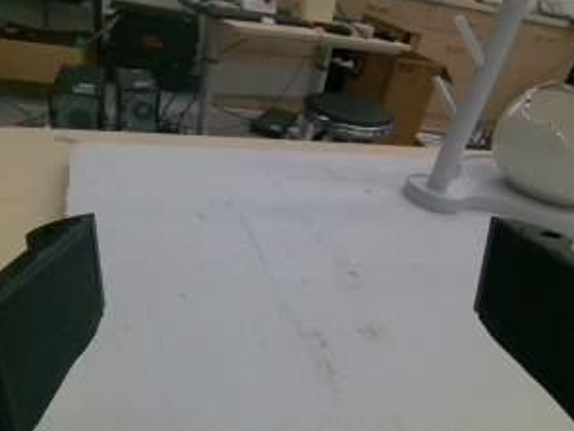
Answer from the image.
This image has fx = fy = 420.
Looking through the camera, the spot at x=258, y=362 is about 8.6 inches away.
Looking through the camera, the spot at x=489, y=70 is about 14.6 inches away.
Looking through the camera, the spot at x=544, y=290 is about 3.3 inches away.
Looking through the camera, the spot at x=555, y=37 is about 111.9 inches away.
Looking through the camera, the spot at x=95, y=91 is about 56.8 inches away.
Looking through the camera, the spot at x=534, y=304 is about 3.4 inches away.
